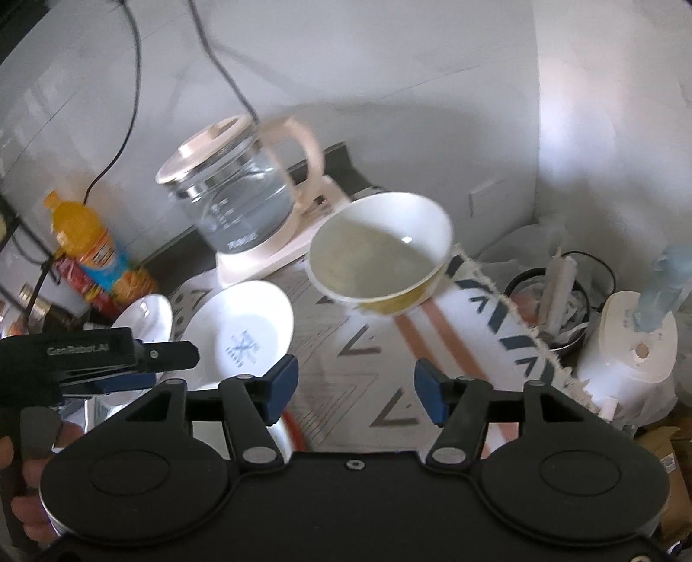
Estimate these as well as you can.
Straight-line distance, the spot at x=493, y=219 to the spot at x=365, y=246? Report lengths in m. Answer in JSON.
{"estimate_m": 0.643}
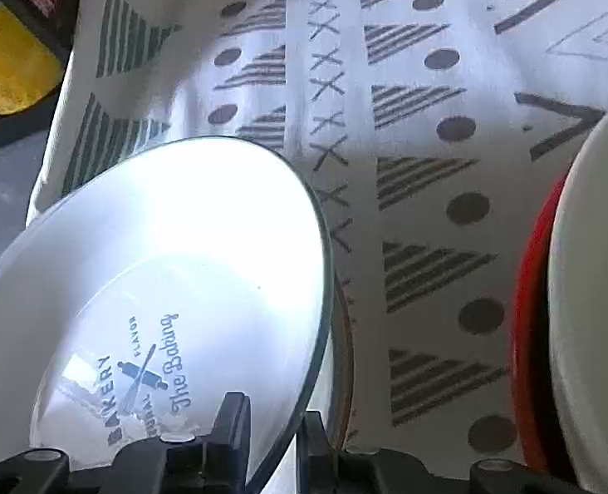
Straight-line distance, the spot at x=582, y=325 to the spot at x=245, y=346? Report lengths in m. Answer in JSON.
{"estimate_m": 0.090}
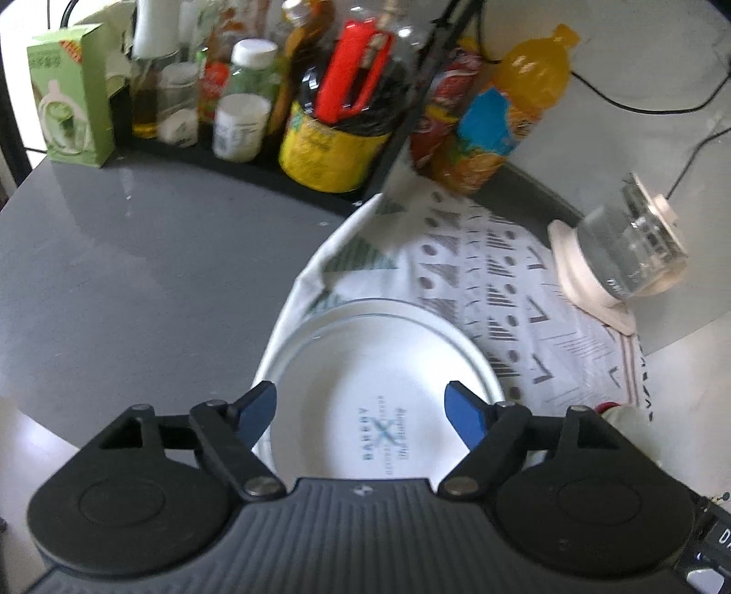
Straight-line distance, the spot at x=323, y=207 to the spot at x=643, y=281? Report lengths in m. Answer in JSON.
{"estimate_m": 0.450}
